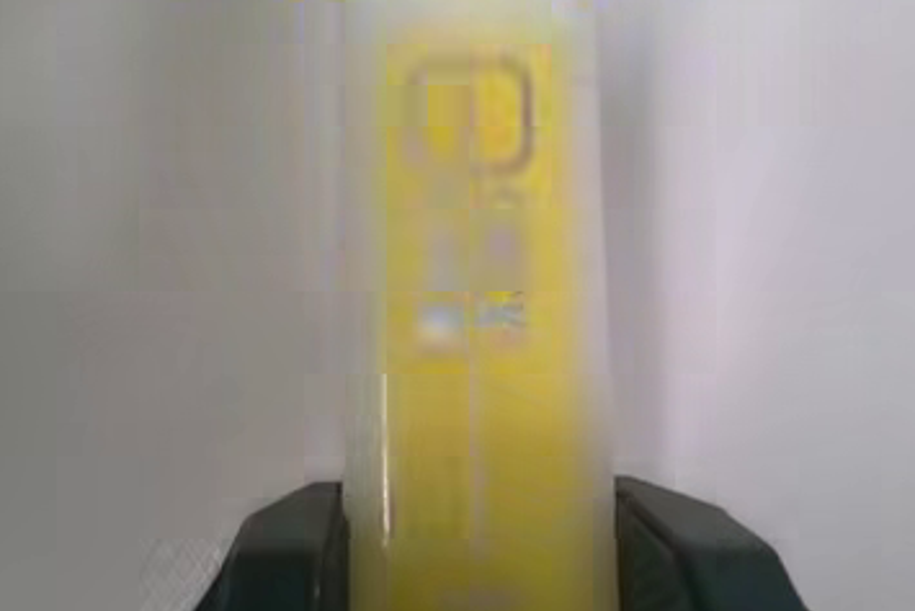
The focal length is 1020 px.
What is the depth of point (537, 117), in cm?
8.4
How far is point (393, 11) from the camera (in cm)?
8.5
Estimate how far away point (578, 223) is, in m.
0.09
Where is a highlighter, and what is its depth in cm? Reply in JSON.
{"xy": [478, 349], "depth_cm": 8.4}
